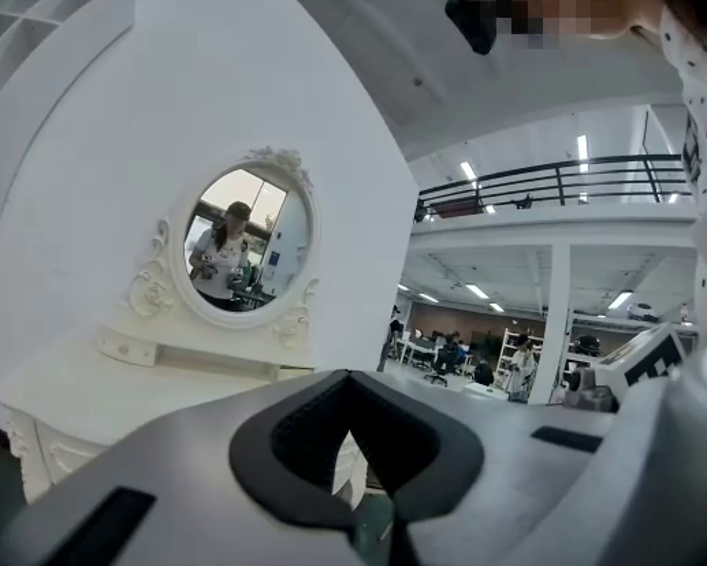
Q: Tell me the distance from the viewpoint to the spot at pixel (368, 254).
A: 108.1 cm
Q: In the actual world, the spot at pixel (167, 233) is how far from the spot at pixel (214, 104)?
A: 50.8 cm
Q: Quick check: how far is the spot at pixel (368, 254) from the spot at pixel (369, 297)?
A: 23.0 cm
Q: Which is the more distant of the spot at pixel (479, 193) and the spot at pixel (335, 235)?
A: The spot at pixel (479, 193)
Q: What's the z-distance of the spot at pixel (369, 297) from the camera?
A: 111.6 cm
Q: Which is the more faraway one, the spot at pixel (214, 104) or the spot at pixel (390, 81)?
A: The spot at pixel (390, 81)
Q: Tell me the distance between the spot at pixel (335, 235) and the spot at pixel (390, 81).
A: 474.0 cm
Q: What depth would a depth sensor at the camera report for the spot at pixel (167, 233)?
A: 49.5 cm
